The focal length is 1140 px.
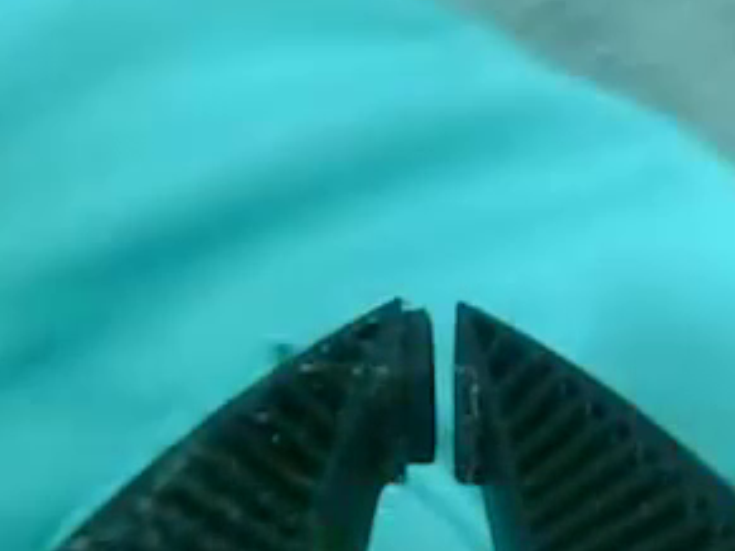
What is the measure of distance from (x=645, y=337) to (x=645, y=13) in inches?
2.36

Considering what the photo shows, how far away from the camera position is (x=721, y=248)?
19.6 centimetres

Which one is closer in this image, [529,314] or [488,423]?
[488,423]

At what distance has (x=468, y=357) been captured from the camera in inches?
4.99

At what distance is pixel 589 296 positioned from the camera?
7.55 inches

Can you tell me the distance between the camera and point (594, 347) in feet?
0.63

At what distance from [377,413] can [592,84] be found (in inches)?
4.24

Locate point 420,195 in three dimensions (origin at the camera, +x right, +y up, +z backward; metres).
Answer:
(0.009, 0.013, -0.192)

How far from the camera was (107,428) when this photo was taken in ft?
0.64

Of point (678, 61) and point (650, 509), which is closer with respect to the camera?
point (650, 509)

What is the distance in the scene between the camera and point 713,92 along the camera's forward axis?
206 millimetres

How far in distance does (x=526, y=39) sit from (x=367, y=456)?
0.11m

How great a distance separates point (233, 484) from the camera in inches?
4.12

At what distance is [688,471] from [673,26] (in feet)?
0.40

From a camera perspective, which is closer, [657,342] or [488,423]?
[488,423]

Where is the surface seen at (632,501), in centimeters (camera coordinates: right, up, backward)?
(2.3, -2.0, -10.1)

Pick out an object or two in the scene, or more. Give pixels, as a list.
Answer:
- teal shirt [213,203]

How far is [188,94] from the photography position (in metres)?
0.19
